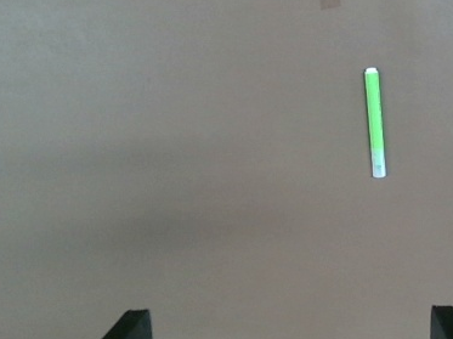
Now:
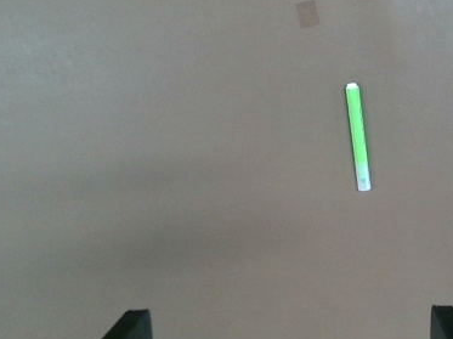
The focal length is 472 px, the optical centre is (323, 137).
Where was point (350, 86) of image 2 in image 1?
[369, 71]
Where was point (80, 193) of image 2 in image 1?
[90, 170]
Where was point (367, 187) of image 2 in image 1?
[382, 174]
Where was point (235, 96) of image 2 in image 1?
[251, 77]
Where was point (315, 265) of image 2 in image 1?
[326, 251]
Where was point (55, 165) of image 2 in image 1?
[65, 141]
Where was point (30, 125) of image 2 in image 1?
[41, 99]
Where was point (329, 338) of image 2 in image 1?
[337, 324]
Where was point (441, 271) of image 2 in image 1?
[452, 261]
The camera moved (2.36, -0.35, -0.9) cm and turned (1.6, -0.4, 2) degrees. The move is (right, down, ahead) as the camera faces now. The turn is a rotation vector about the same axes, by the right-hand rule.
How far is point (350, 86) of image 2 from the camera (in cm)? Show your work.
Match in image 1: (369, 71)
Lens distortion: small
With the camera's turn undone = (369, 71) rotated by (-1.6, 0.4, -2) degrees = (370, 83)
Parallax in x = 370 - 350 = 20 px
Pixels from centre = 370 - 323 = 47 px
Depth = (focal length × move right - pixels from centre × move ahead) / parallax = (472 × 2.36 - 47 × (-0.9)) / 20 = (1113.92 - (-42.3)) / 20 = 1156.22 / 20 = 57.8 cm
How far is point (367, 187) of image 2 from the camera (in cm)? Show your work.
Match in image 1: (382, 174)
Lens distortion: small
With the camera's turn undone = (382, 174) rotated by (-1.6, 0.4, -2) degrees = (387, 185)
Parallax in x = 387 - 367 = 20 px
Pixels from centre = 387 - 323 = 64 px
Depth = (focal length × move right - pixels from centre × move ahead) / parallax = (472 × 2.36 - 64 × (-0.9)) / 20 = (1113.92 - (-57.6)) / 20 = 1171.52 / 20 = 58.6 cm
